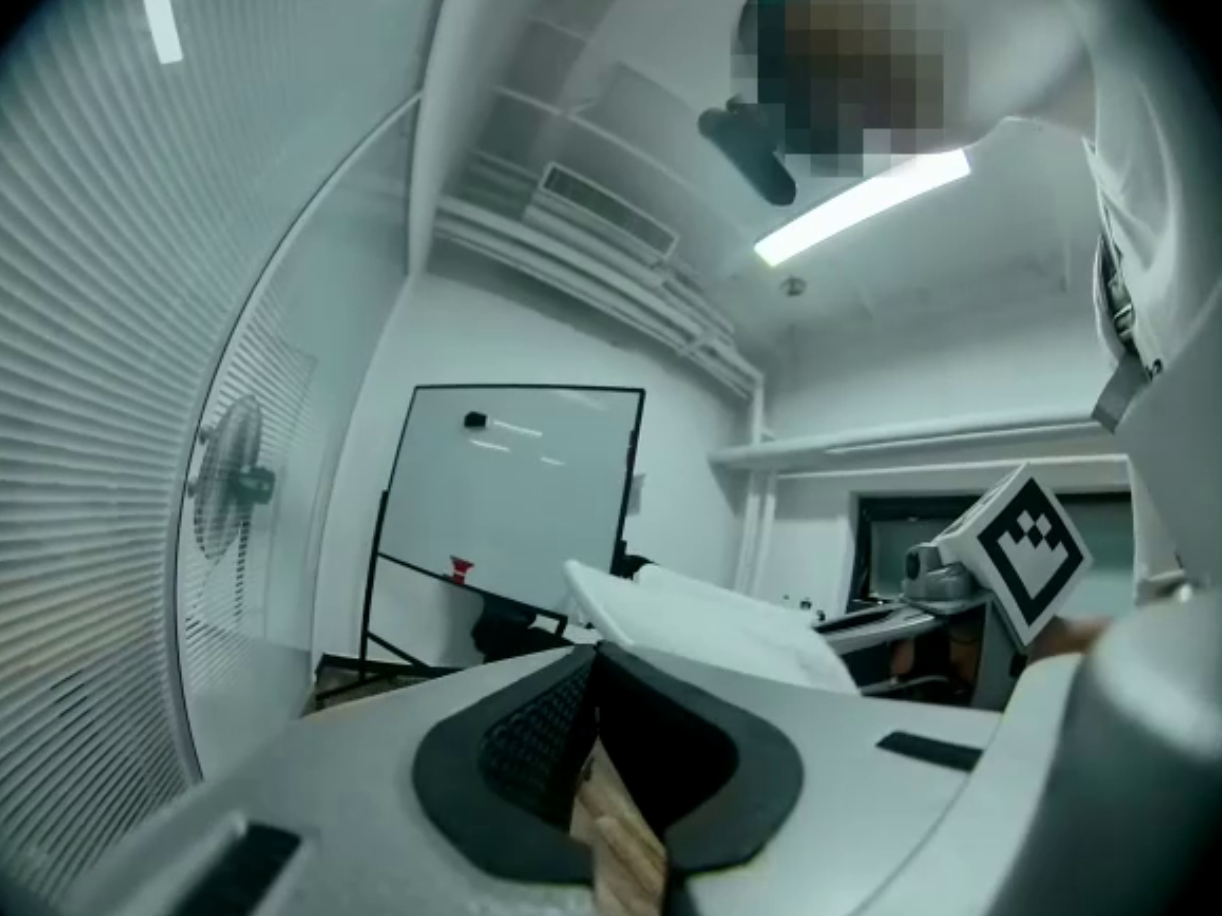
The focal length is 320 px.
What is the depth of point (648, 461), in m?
2.542
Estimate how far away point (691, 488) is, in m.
2.752
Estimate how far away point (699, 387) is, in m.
2.882
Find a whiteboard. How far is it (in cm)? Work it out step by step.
Position in the image: (524, 492)
Endpoints: (488, 592), (529, 387)
Apparent span = √((529 − 488)² + (592 − 387)²) = 209 px
True span ≈ 84.4 cm
Depth = focal length × true span / apparent span = 320 × 84.4 / 209 = 129.2 cm
